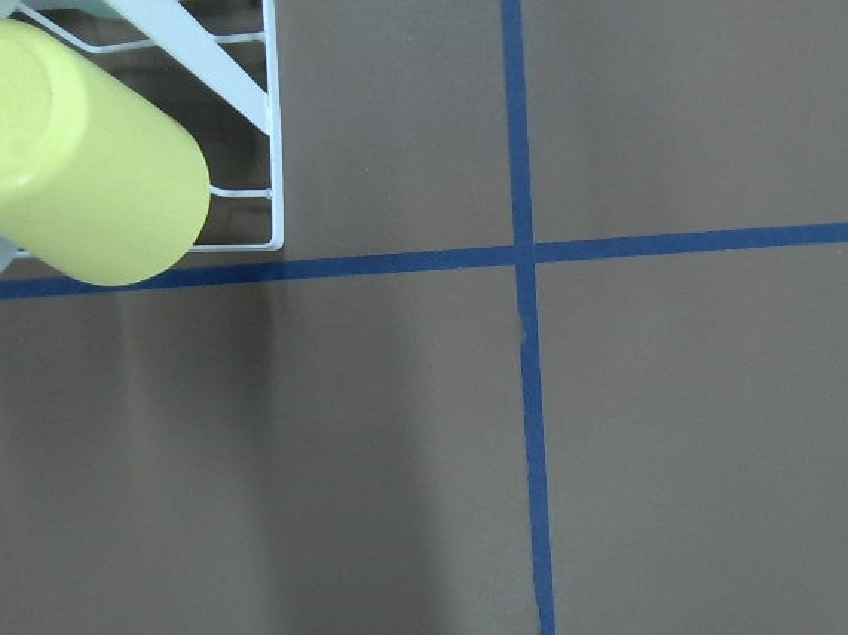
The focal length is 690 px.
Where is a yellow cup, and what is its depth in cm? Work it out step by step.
Pixel: (104, 177)
Edge pixels: (20, 245), (126, 87)
Size in pixels = sqrt((126 - 20)**2 + (245 - 87)**2) = 190 px
True size ~ 6.3 cm
Depth = focal length * true size / size in pixels = 690 * 6.3 / 190 = 22.9 cm
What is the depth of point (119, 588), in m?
0.364
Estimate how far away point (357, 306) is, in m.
0.353
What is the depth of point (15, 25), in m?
0.199
